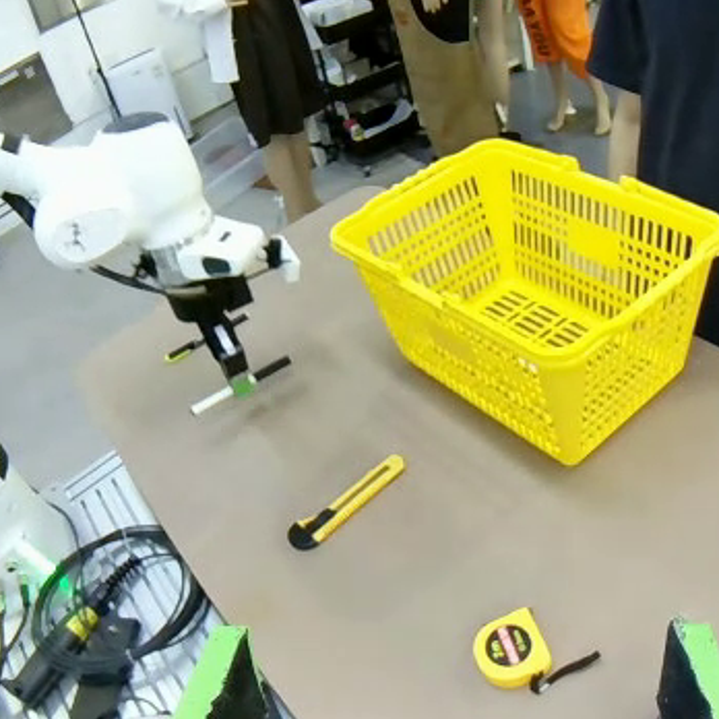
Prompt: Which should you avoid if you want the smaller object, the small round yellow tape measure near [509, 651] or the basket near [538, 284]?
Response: the basket

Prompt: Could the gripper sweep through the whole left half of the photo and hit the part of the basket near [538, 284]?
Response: no

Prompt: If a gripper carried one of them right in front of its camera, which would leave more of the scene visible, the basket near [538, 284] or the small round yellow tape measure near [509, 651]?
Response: the small round yellow tape measure

